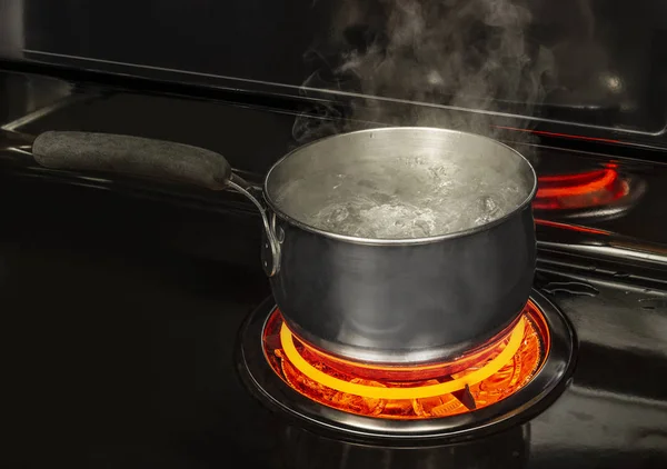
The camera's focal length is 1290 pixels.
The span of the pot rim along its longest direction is 153 millimeters.
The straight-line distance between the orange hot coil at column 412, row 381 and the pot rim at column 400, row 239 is 125 millimeters.
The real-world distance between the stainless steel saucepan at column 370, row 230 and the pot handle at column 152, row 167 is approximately 149 millimeters.
